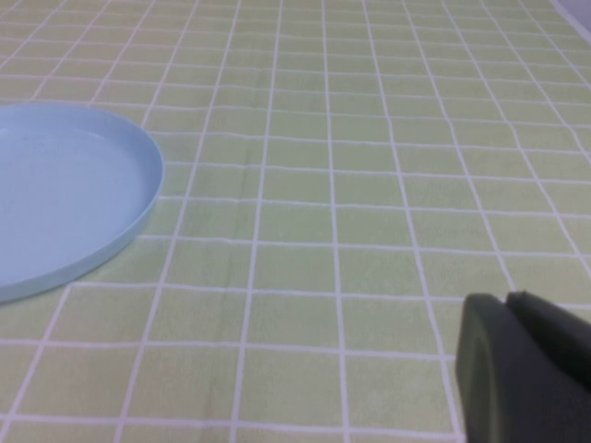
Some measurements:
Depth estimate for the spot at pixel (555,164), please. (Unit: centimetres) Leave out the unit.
43.3
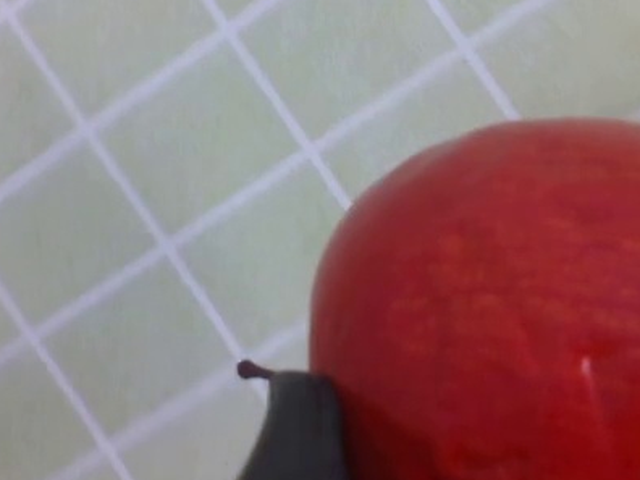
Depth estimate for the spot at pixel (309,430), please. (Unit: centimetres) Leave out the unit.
8.0
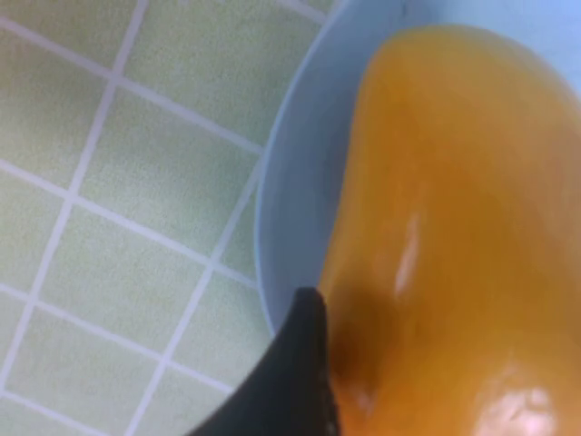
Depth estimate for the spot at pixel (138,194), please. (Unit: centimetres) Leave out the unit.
18.4
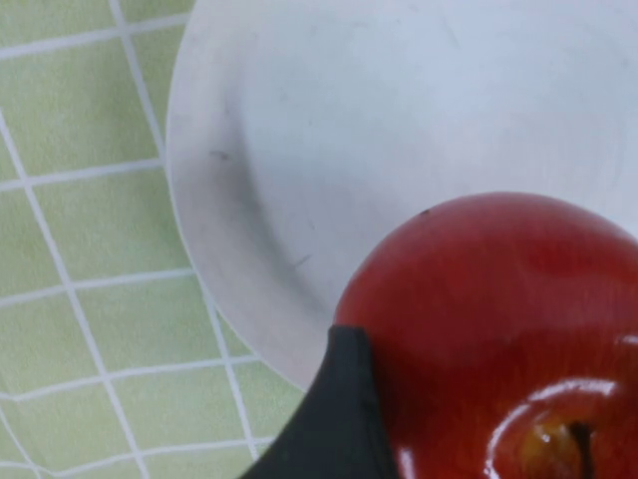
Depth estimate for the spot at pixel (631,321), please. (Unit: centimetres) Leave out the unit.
9.3
